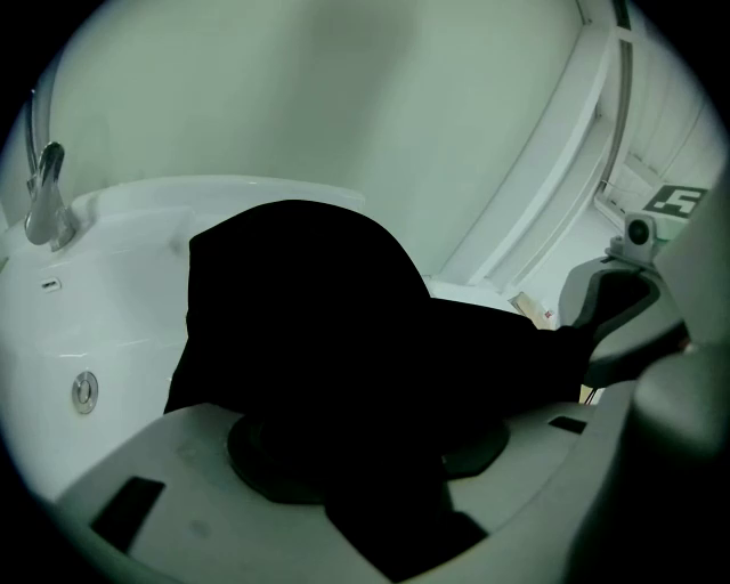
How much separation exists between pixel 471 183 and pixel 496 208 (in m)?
0.257

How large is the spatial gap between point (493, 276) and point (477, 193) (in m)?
1.199

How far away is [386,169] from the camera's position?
402 millimetres

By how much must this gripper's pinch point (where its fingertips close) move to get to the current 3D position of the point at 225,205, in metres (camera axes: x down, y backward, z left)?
(-0.168, -0.069, 0.198)

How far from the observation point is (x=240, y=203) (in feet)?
0.627

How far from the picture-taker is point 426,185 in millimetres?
492

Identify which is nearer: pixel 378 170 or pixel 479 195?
pixel 378 170

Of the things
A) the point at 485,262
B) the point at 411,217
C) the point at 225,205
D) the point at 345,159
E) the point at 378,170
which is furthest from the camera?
the point at 485,262

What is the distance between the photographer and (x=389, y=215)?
52.9cm

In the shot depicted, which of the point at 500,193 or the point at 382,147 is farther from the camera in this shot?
the point at 500,193

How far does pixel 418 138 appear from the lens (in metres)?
0.361

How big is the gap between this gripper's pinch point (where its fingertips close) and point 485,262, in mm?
948

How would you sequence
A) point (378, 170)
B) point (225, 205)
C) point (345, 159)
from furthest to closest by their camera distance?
point (378, 170), point (345, 159), point (225, 205)

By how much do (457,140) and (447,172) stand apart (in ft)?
0.364

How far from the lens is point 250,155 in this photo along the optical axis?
0.246m

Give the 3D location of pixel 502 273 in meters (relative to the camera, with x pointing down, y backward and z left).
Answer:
(-0.175, -1.420, -1.319)

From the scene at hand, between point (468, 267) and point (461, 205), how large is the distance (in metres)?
0.367

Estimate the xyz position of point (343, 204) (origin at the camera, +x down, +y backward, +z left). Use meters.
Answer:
(-0.152, -0.283, 0.040)

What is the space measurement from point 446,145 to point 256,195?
54.2 cm

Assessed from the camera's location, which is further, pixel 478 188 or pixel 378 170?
pixel 478 188

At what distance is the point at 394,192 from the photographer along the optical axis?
18.41 inches

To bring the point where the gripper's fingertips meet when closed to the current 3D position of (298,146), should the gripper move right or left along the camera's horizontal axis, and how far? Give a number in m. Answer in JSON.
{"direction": "left", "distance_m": 0.148}

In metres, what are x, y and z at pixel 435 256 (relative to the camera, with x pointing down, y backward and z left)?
(-0.181, -0.841, -0.351)

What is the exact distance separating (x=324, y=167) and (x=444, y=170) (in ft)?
1.293

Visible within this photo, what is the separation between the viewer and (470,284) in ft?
3.033

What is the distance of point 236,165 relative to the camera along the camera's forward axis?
0.806 feet
